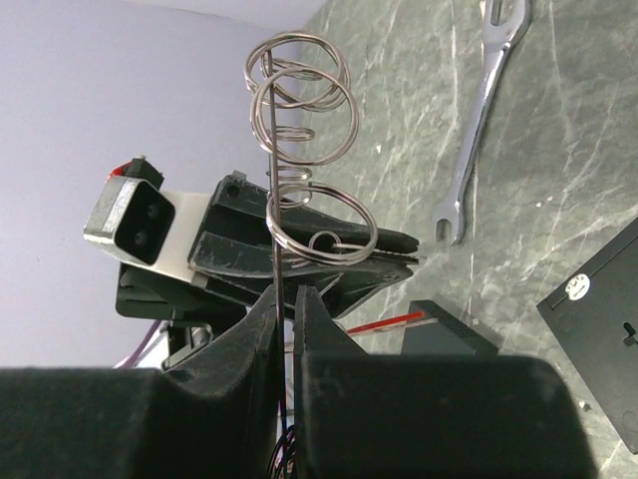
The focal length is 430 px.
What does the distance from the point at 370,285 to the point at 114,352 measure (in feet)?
2.244

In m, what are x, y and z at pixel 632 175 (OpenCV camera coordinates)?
(0.195, -0.040, 0.270)

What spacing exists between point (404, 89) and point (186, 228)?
1.123 ft

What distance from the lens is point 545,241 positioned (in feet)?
1.077

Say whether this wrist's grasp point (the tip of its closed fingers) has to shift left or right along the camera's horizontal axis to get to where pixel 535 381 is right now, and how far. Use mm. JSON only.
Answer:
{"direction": "right", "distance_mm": 26}

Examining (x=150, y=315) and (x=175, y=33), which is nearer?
(x=150, y=315)

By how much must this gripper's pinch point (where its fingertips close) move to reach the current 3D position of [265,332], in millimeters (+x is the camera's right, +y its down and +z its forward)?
(-3, 3, -54)

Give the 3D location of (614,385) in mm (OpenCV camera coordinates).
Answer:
(174, 86, 256)

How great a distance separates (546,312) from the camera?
29.8cm

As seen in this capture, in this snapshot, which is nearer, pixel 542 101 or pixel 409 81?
pixel 542 101

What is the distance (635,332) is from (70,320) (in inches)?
31.47

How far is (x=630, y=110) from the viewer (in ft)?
0.890

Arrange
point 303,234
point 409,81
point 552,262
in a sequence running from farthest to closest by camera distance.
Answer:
point 409,81 > point 552,262 > point 303,234

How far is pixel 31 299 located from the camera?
0.723 m

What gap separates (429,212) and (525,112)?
0.145 m

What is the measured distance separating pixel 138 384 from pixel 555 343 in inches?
13.75

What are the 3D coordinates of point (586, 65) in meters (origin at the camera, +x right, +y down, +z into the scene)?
(0.185, -0.120, 0.298)

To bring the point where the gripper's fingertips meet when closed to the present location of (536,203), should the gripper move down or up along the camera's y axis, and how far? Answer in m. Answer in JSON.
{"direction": "up", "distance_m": 0.046}

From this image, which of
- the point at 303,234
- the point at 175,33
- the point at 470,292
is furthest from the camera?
the point at 175,33

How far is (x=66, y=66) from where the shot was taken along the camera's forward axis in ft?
2.356

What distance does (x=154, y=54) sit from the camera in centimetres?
77.0

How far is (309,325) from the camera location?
3.93 inches

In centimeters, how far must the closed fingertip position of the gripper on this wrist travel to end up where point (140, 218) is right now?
13.9

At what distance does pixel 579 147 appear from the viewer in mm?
303

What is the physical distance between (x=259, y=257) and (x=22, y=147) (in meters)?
0.665

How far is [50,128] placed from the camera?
716 mm
